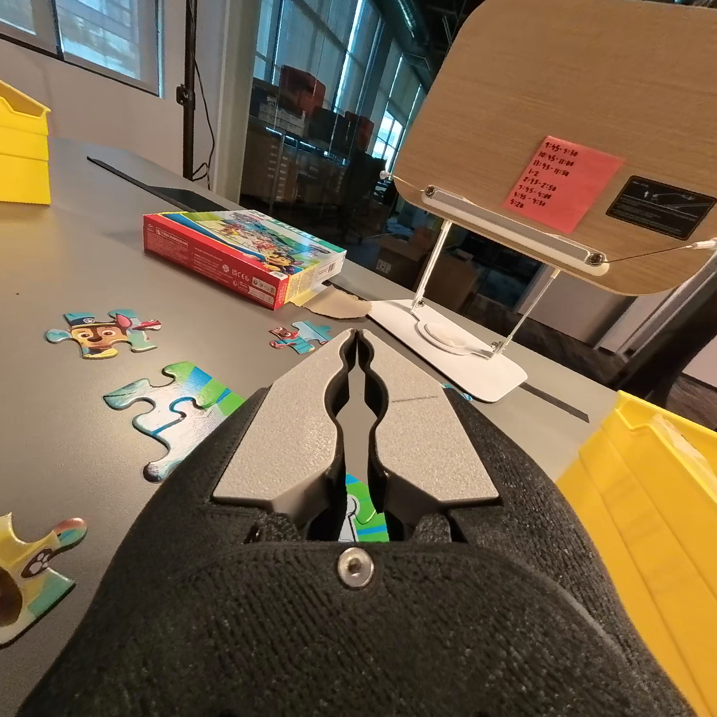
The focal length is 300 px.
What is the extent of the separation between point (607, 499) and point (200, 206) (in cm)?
69.8

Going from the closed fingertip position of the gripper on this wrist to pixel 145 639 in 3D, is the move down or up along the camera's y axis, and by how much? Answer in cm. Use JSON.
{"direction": "down", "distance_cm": 5.3}

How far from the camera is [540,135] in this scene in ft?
1.061

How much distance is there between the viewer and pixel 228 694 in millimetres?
38

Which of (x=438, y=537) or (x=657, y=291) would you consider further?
(x=657, y=291)

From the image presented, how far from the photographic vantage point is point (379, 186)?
13.492ft

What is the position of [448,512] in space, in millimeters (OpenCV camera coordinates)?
(19, 32, 62)

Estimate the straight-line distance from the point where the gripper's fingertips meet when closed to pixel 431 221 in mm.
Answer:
4310

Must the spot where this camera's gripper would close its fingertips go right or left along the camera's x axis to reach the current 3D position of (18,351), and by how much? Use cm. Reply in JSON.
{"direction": "left", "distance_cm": 21.7}

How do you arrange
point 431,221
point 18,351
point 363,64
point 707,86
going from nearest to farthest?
point 18,351 → point 707,86 → point 431,221 → point 363,64

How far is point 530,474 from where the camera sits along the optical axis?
0.069 m

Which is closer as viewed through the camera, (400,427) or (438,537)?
(438,537)

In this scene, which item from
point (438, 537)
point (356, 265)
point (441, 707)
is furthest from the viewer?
point (356, 265)

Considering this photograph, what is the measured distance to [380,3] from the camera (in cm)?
402.8

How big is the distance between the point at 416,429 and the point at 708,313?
2.989 meters

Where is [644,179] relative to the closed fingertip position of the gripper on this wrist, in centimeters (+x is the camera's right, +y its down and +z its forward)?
(27.4, -15.8, 13.5)

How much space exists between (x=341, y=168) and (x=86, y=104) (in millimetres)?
2762

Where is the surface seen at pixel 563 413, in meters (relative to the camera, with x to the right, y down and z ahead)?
(0.258, 0.069, 0.379)

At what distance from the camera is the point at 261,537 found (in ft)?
0.193

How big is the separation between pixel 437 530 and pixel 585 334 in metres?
4.346

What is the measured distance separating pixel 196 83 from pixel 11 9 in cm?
112.3

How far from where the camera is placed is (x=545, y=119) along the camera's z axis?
1.052ft

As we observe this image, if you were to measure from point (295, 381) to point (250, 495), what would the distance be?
0.133 ft

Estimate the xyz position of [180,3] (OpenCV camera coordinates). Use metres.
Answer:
(-1.447, -2.880, 2.441)

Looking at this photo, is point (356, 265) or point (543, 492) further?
point (356, 265)

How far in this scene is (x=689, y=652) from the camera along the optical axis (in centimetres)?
11.9

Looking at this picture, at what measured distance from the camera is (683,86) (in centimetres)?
27.4
